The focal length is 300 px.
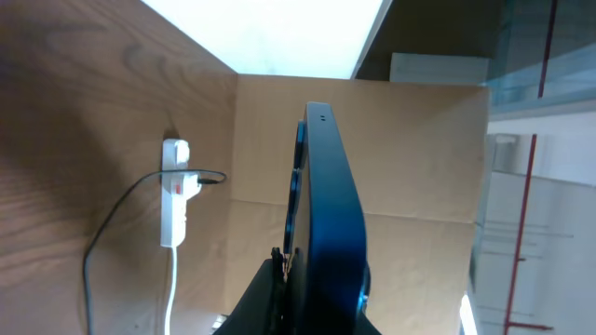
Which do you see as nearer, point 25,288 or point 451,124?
point 25,288

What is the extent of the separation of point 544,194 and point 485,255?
0.814 m

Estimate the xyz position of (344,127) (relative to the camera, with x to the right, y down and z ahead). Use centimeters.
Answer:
(13.7, -12.5, 94.5)

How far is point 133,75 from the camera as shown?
0.454 metres

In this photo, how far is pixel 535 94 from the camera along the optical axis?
9.116 ft

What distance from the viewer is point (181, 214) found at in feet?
1.956

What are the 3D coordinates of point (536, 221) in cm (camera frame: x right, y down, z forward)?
(233.4, 53.3, 294.9)

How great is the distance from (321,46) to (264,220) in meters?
0.611

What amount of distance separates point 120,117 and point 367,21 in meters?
0.395

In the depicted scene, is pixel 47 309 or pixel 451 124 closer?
pixel 47 309

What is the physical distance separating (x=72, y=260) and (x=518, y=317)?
391.0cm

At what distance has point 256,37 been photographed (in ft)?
1.899

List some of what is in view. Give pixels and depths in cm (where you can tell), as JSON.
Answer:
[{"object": "socket", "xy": [174, 196], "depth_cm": 55.8}, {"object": "thin black cable", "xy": [91, 247]}, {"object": "cardboard wall", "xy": [410, 150], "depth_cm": 92.3}, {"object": "phone", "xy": [326, 214]}]

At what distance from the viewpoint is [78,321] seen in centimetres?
38.4

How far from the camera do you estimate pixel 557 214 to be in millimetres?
2919

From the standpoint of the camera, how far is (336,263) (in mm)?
56

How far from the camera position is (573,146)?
263.6 centimetres
